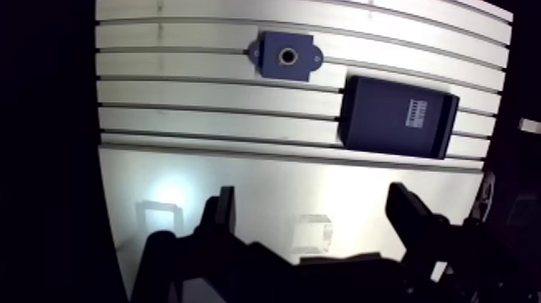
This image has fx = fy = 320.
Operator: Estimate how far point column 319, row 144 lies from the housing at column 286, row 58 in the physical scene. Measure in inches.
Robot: 6.6
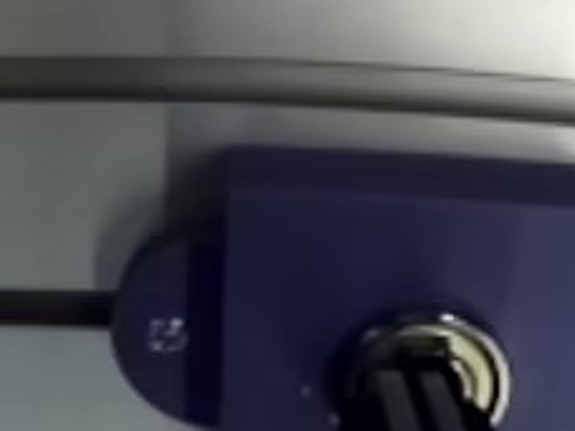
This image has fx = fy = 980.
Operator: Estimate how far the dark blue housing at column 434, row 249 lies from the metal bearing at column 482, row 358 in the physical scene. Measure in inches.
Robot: 0.9
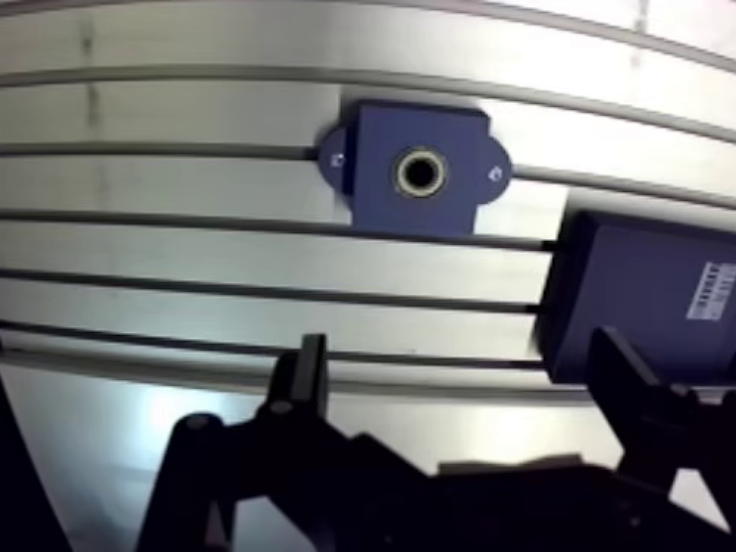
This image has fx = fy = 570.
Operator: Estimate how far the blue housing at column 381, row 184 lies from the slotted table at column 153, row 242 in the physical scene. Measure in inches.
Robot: 6.4
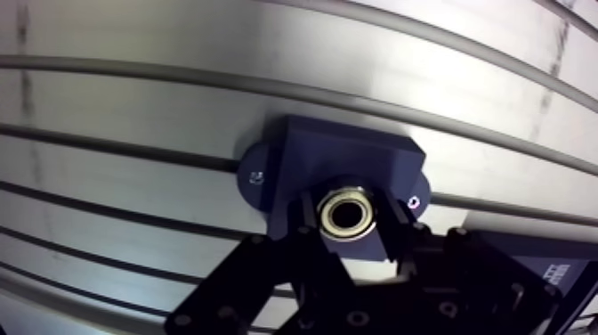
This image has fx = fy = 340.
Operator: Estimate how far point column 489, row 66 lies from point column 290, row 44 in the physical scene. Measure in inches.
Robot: 4.7
